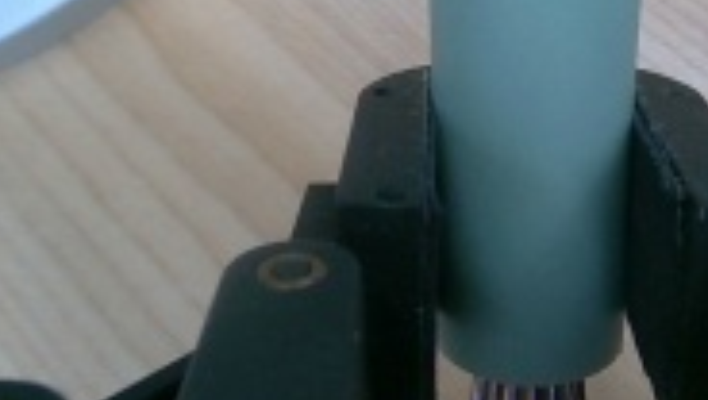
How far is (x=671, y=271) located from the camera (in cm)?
7.7

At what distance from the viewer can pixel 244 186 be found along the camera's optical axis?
17.4 cm

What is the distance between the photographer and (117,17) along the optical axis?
17.8 centimetres

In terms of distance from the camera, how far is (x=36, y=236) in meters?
0.181

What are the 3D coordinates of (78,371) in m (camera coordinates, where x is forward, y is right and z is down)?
(0.179, -0.053, 0.033)

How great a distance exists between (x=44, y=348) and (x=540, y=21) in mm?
136

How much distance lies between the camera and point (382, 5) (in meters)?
0.169

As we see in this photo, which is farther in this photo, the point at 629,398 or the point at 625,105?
the point at 629,398

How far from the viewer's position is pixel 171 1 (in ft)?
0.578

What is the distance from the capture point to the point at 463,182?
9.0cm

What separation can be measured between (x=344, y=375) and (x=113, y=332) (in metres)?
0.125

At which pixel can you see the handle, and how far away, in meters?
(536,1), 0.078 meters

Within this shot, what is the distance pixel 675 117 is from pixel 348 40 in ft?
0.305

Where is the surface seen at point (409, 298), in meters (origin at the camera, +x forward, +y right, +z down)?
(0.079, 0.005, 0.009)

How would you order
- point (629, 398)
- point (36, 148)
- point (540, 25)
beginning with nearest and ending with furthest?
point (540, 25) → point (629, 398) → point (36, 148)

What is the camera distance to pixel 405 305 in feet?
0.262

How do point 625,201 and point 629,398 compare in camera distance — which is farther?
point 629,398

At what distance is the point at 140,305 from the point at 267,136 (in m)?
0.042
